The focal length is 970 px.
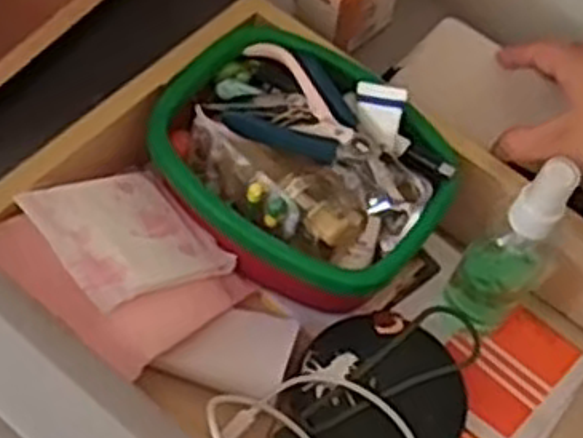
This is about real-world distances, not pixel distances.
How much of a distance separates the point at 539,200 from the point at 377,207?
0.261 ft

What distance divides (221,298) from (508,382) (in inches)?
6.60

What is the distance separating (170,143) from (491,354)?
215 millimetres

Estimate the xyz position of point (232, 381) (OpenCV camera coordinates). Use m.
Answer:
(-0.031, 0.084, 0.502)

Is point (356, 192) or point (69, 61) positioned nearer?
point (356, 192)

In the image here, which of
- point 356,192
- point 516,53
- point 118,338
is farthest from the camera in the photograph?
point 516,53

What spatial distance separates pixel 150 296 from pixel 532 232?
0.188 metres

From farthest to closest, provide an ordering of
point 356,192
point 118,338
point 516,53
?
point 516,53, point 356,192, point 118,338

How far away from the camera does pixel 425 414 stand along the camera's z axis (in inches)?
19.59

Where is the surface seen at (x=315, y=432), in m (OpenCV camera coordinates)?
(0.012, 0.108, 0.487)

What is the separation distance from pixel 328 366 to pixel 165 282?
3.72 inches

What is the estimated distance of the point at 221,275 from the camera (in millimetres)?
525

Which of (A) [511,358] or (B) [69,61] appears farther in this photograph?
(B) [69,61]

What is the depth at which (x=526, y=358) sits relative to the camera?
0.552 metres

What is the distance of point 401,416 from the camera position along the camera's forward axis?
0.480m

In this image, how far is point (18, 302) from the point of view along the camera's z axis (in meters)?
0.404

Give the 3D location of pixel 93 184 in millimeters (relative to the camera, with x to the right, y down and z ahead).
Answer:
(-102, -17, 500)

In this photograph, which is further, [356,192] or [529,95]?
[529,95]

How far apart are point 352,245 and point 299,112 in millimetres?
76

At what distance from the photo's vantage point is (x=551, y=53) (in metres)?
0.542

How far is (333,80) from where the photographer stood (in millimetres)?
530

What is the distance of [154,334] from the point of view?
47.3 centimetres

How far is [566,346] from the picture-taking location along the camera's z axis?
561 mm
